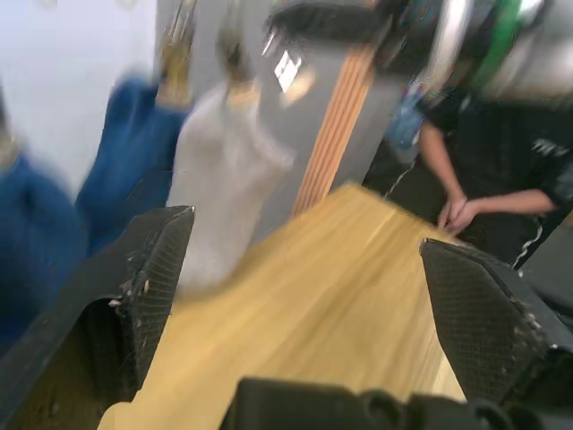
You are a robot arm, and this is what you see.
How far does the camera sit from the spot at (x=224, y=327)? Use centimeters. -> Maybe 35.3 cm.
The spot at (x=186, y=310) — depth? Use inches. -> Approximately 14.2 in.
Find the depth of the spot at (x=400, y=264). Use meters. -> About 0.485 m from the camera.
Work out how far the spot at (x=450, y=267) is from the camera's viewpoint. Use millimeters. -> Roughly 91 mm.
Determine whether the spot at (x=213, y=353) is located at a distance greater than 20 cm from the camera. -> Yes.
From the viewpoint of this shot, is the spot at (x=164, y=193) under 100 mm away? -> No.
